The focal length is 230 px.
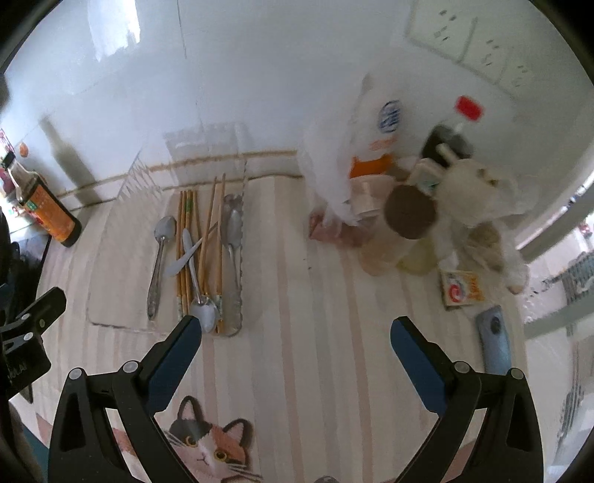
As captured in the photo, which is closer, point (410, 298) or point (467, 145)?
point (467, 145)

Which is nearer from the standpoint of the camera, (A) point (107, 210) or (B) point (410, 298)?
(B) point (410, 298)

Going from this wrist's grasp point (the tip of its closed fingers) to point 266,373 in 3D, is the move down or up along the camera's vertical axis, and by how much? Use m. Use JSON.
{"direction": "down", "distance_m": 0.102}

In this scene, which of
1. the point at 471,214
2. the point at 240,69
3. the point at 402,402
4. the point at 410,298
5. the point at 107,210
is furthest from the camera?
the point at 107,210

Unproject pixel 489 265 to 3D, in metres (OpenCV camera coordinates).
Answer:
(0.308, 0.020, 0.270)

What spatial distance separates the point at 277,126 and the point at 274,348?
11.46 inches

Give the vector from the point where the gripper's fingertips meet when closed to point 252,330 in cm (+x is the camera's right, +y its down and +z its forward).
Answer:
(-5.3, 5.5, 12.9)

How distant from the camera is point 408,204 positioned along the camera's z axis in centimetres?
20.5

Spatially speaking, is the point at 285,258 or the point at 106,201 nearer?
the point at 285,258

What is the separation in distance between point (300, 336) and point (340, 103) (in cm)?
26.9

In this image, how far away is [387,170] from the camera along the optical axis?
0.928 feet

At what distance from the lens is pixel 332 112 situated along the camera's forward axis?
0.212m

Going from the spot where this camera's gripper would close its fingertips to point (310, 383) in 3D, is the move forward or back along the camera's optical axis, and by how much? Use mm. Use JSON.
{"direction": "forward", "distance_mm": 105}

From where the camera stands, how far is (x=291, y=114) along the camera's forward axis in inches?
10.70

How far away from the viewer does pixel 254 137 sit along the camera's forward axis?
11.81 inches

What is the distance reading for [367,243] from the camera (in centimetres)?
27.7

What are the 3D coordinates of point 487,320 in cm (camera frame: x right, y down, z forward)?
(30.4, 10.8, 25.8)

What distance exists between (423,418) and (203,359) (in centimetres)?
29.5

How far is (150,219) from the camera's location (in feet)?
1.044

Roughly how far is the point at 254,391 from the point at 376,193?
26.2 cm

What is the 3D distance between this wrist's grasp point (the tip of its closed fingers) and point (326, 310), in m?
0.152

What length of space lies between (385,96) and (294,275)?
24.6cm

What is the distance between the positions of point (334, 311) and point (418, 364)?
0.651 feet

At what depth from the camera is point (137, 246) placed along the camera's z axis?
0.296m

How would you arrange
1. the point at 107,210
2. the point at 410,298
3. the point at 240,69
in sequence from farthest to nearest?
the point at 107,210 → the point at 410,298 → the point at 240,69

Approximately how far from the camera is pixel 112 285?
0.873 ft

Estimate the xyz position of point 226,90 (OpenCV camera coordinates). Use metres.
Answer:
(-0.088, -0.203, 0.224)
